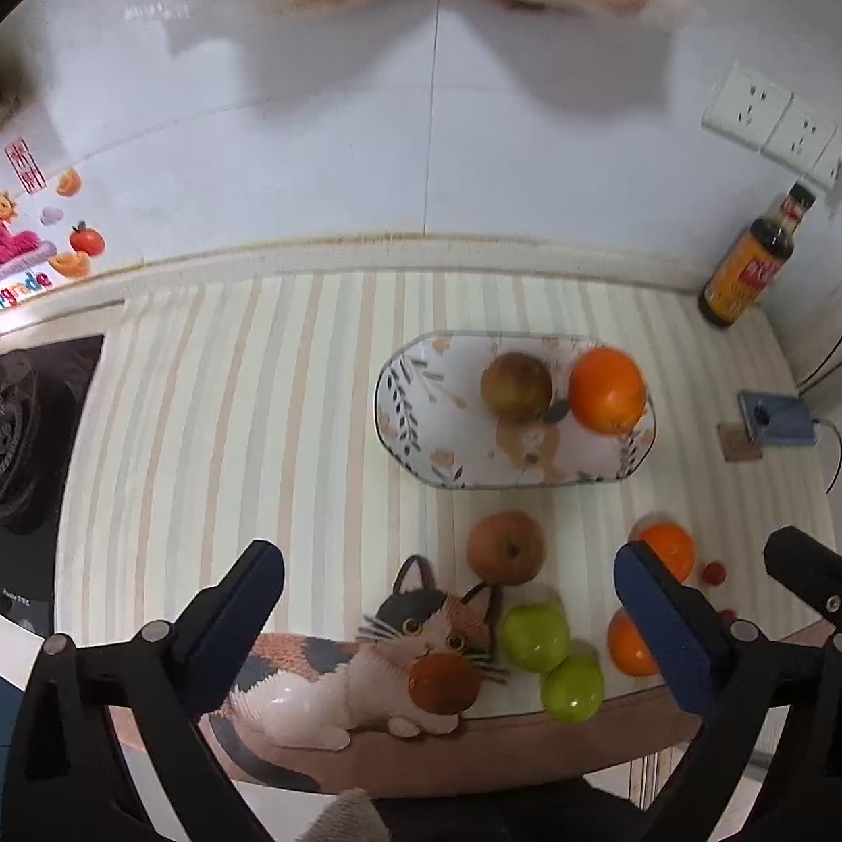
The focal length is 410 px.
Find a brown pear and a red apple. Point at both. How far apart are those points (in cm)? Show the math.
Brown pear: pixel (516, 387), depth: about 35.1 cm
Red apple: pixel (505, 547), depth: about 29.8 cm
Difference across the image: about 12.5 cm
Depth difference = 35.1 - 29.8 = 5.3 cm
Total distance = sqrt(difference across the image^2 + depth difference^2) = sqrt(12.5^2 + 5.3^2) = 13.6 cm
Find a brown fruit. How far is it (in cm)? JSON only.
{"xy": [442, 684], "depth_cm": 26.5}
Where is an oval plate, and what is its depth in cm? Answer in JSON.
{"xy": [400, 410], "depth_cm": 38.6}
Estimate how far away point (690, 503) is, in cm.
38.3
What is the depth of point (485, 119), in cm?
30.3
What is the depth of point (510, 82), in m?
0.265
